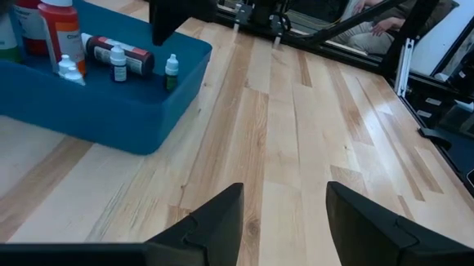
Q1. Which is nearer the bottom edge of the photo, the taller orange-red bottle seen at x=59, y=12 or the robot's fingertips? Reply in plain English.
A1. The robot's fingertips are nearer the bottom of the photo than the taller orange-red bottle seen at x=59, y=12.

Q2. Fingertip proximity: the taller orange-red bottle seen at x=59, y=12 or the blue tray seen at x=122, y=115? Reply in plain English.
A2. Looks like the blue tray.

